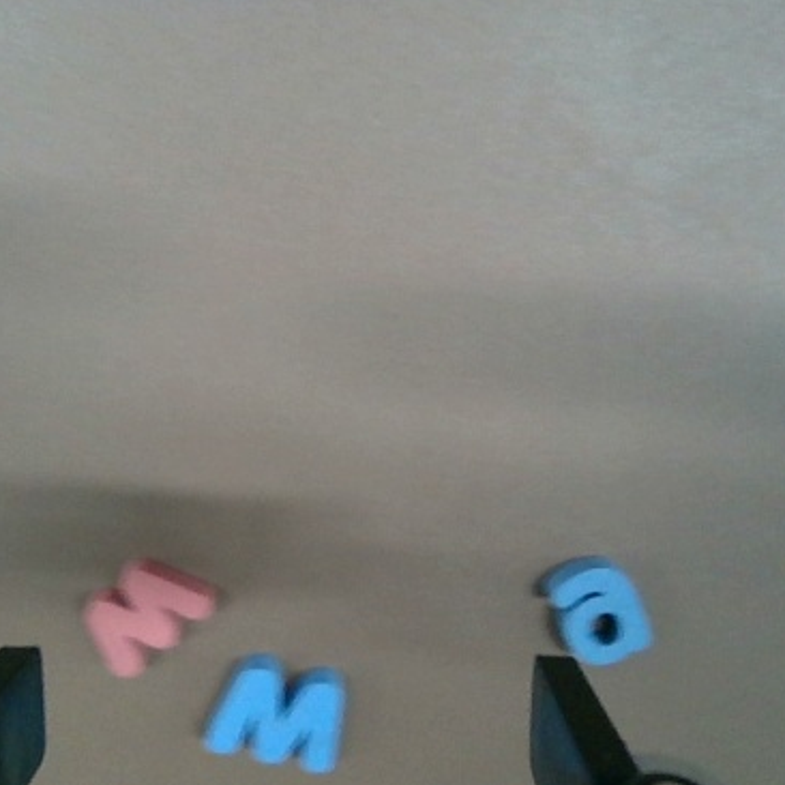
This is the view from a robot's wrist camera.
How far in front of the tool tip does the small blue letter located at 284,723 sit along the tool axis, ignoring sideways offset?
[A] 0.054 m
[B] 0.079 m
B
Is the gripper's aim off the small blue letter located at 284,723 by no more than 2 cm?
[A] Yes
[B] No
B
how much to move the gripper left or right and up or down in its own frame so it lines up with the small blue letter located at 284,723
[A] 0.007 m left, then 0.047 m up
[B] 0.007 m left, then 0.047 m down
B
